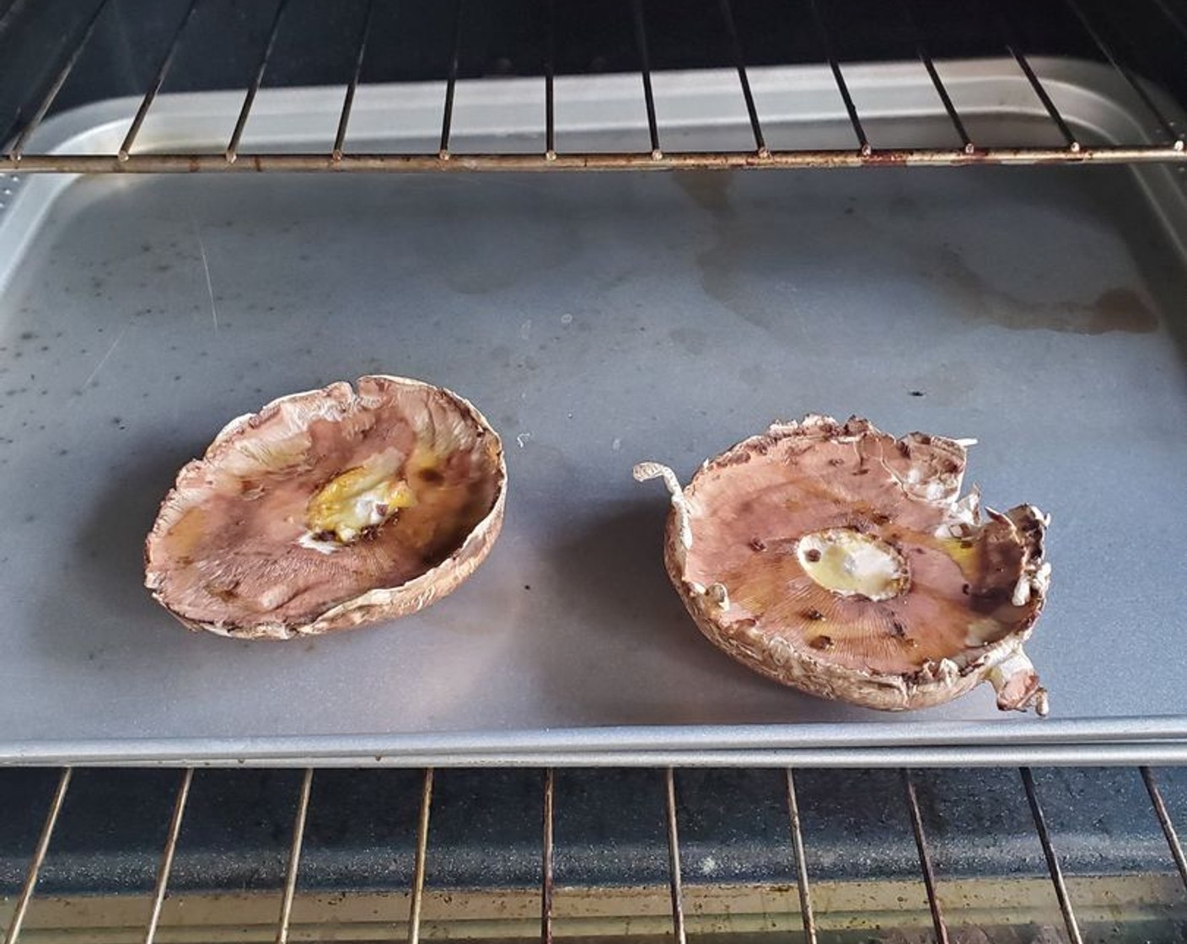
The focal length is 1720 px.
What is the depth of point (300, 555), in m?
0.517
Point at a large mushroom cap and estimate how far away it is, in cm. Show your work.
Pixel: (860, 565)
Endpoints: (635, 476), (1030, 626)
Apparent size = √((1030 - 635)² + (626 - 476)²) = 423 px
Real size ≈ 12.4 cm
Distance from the camera = focal length · real size / apparent size = 1720 · 12.4 / 423 = 50.4 cm
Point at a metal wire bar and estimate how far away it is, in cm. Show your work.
Pixel: (582, 162)
Endpoints: (0, 162), (1180, 153)
Apparent size = √((1180 - 0)² + (162 - 153)²) = 1180 px
Real size ≈ 37.2 cm
Distance from the camera = focal length · real size / apparent size = 1720 · 37.2 / 1180 = 54.2 cm
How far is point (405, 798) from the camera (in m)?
0.528
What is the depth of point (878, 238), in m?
0.652
